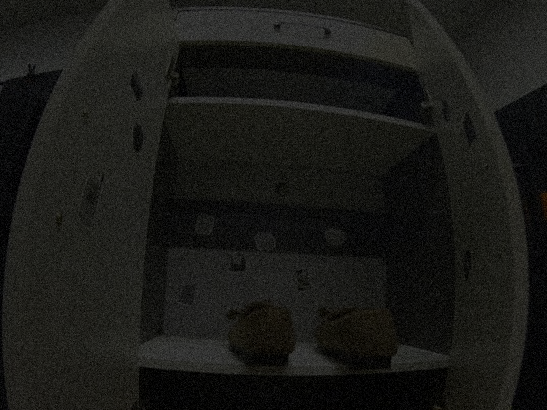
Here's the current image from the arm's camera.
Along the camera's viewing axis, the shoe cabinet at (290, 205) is 75.8 cm out.
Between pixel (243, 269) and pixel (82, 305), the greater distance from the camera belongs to pixel (243, 269).
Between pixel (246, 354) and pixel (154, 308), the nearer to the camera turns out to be pixel (246, 354).
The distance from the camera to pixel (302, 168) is 79.2 cm.
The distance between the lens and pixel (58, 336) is 18.4 cm.
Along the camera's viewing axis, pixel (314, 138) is 65.6 cm out.
